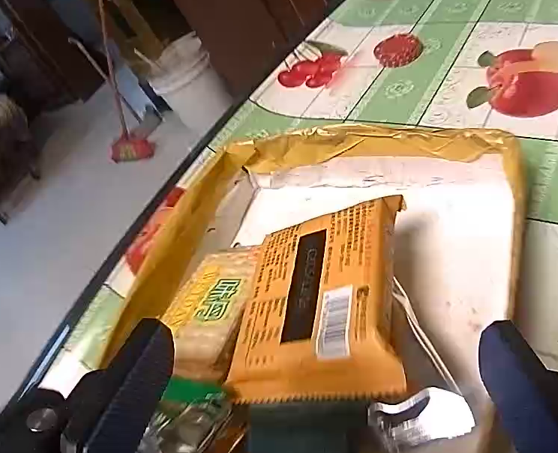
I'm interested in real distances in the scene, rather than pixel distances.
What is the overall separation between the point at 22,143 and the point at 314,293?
341.8 cm

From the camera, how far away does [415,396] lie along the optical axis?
0.16 m

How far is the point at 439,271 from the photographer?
214 mm

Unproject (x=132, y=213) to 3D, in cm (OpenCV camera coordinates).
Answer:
(-63.4, -5.3, 192.6)

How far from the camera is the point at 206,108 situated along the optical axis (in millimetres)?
1881

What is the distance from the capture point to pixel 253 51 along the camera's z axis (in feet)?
5.05

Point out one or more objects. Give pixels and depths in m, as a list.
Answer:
- barcode [334,325]: 0.173 m
- yellow-rimmed tray [514,165]: 0.188 m

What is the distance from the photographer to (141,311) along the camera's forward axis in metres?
0.25

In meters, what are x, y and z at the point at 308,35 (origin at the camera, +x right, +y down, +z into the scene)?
(0.027, -0.190, 0.431)

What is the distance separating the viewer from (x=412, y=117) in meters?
0.30

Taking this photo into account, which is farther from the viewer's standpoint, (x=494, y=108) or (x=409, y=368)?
(x=494, y=108)

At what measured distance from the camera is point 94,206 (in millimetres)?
2151

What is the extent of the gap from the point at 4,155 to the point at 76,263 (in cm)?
145.2

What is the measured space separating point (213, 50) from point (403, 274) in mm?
1620

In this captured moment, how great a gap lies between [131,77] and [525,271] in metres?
2.60

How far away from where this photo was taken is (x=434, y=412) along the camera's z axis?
15.7cm

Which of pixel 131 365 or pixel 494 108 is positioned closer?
pixel 131 365
